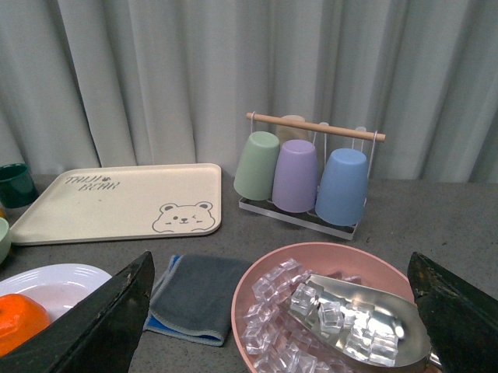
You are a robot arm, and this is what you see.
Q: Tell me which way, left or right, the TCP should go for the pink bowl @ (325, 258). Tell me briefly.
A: The pink bowl @ (325, 258) lies to the gripper's right.
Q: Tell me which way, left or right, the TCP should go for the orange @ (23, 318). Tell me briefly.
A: The orange @ (23, 318) lies to the gripper's left.
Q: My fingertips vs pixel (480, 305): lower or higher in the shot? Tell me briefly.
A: The fingertips are higher in the shot.
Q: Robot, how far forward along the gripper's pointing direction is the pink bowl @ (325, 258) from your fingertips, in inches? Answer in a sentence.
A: In the gripper's forward direction, the gap from the tips to the pink bowl @ (325, 258) measures 8.6 inches.
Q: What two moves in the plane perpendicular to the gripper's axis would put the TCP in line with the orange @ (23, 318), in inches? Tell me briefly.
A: The gripper should go 10.5 inches left and 9.2 inches down.
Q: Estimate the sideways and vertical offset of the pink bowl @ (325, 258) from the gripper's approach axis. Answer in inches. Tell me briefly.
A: Move 3.4 inches right and 7.9 inches down.
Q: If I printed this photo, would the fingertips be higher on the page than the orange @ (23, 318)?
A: Yes.
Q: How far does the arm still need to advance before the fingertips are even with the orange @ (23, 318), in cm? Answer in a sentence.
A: The orange @ (23, 318) lies ahead of the gripper tips, along the gripper axis, by 15.4 centimetres.
